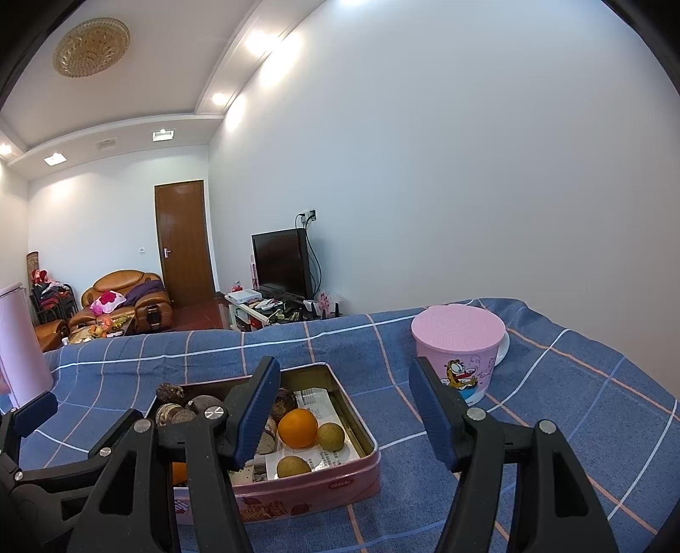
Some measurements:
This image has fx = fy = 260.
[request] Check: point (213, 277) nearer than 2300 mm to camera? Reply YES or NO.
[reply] NO
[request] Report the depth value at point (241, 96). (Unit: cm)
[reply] 232 cm
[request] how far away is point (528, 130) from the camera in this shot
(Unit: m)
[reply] 0.59 m
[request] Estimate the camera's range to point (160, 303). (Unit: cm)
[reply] 265 cm
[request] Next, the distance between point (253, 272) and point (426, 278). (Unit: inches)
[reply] 69 in
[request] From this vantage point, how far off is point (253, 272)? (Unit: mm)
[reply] 2371 mm
